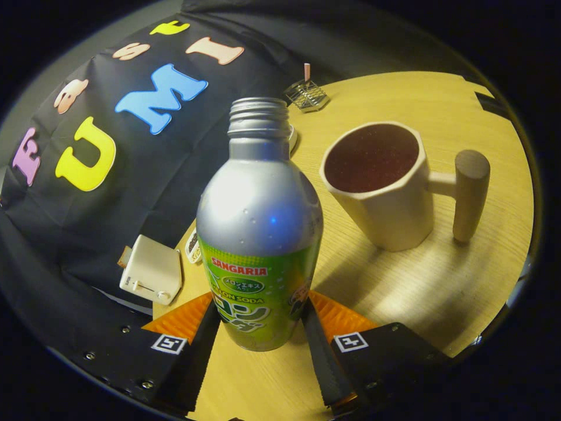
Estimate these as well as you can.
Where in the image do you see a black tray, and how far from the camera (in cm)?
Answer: not in frame
